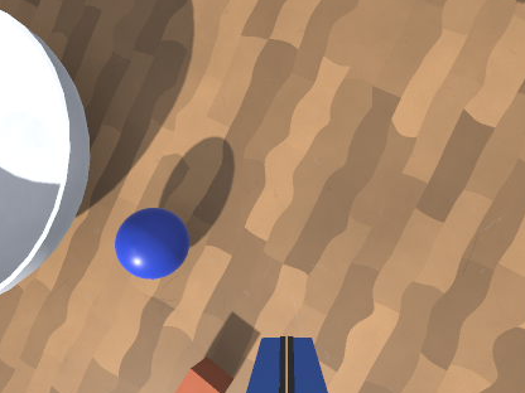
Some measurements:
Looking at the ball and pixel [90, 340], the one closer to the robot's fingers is the ball.
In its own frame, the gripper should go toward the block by 4.8 cm to the left and 9.3 cm down.
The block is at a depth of 25.1 cm.
